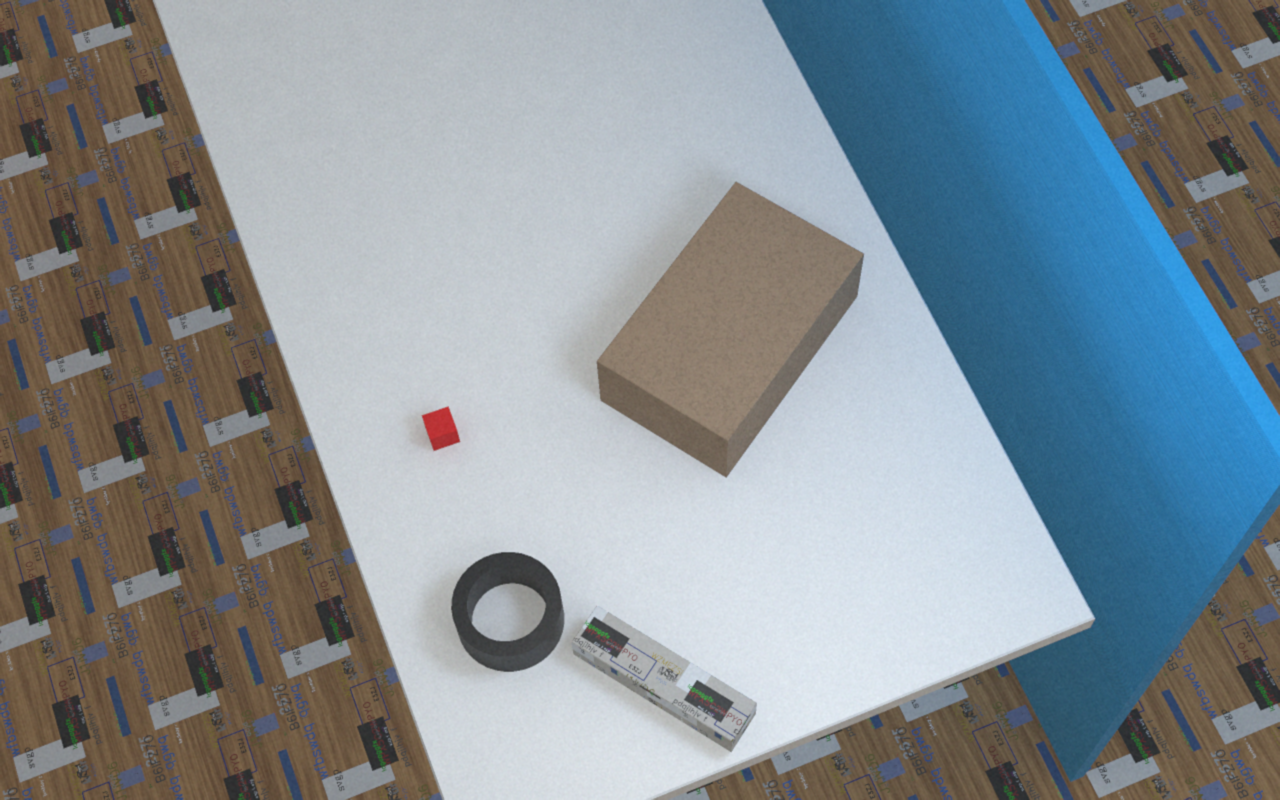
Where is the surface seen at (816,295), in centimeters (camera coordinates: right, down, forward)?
(17.8, -10.5, 192.6)

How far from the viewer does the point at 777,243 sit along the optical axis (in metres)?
1.953

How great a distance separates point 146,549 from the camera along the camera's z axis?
276.2 centimetres

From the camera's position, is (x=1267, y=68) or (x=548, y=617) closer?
(x=548, y=617)

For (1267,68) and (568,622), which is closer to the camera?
(568,622)

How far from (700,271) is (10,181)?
1546 millimetres

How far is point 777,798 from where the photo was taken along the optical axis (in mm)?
2583

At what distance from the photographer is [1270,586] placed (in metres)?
2.696

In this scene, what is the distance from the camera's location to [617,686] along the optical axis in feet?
6.069

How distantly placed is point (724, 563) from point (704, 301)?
0.264 metres

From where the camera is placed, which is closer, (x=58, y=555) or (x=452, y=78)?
(x=452, y=78)

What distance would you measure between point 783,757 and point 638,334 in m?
0.910

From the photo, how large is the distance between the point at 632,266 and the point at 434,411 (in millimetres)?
274

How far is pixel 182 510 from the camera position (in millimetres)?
2788

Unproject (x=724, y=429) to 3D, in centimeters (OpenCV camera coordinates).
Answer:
(8.2, 2.9, 186.4)

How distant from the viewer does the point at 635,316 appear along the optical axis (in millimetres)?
1921

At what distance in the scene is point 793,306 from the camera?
75.64 inches

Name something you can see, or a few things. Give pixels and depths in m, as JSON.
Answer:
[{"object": "box", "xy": [729, 328], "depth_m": 1.912}]
